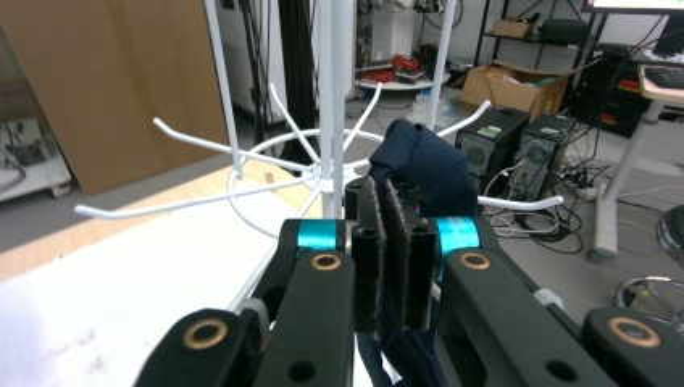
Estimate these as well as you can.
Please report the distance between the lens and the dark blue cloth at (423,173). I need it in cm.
11.9cm
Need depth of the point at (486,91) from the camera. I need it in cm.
235.1cm
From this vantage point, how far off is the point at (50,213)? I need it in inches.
62.8in
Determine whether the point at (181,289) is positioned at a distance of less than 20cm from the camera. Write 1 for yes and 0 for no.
0
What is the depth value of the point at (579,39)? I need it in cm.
226.7cm
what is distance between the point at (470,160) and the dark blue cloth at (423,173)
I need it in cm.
145.0cm
